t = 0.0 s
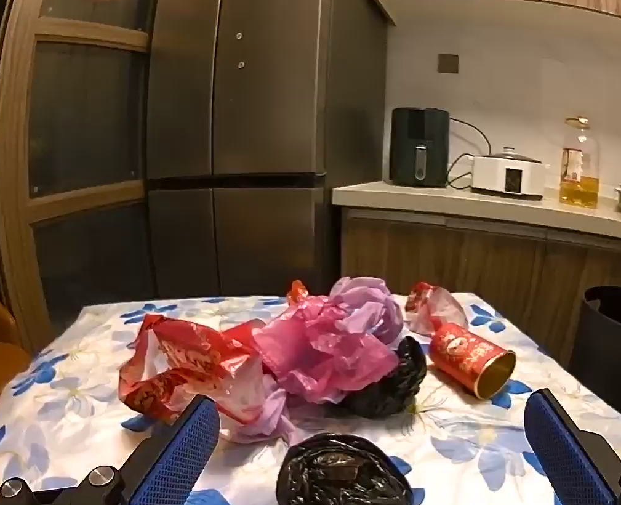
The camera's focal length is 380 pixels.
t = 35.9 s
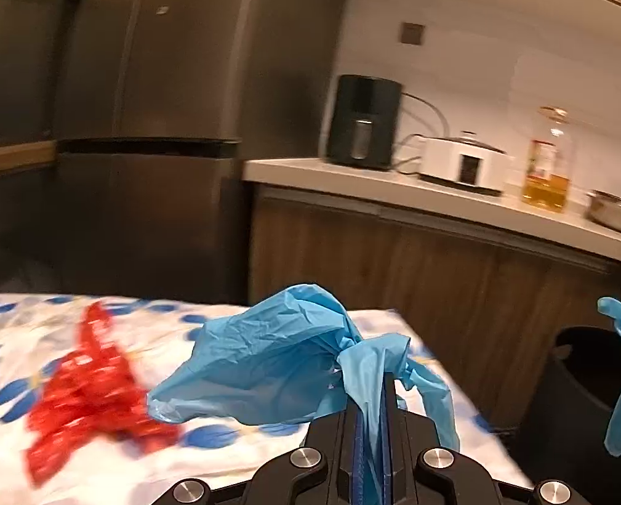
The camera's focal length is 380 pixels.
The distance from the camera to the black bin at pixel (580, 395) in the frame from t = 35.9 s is 23 centimeters.
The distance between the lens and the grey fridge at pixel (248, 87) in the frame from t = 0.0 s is 103 centimeters.
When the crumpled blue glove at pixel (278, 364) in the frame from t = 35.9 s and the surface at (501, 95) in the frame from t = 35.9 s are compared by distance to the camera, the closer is the crumpled blue glove at pixel (278, 364) in the frame from t = 35.9 s.
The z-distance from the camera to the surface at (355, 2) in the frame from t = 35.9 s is 123 centimeters.
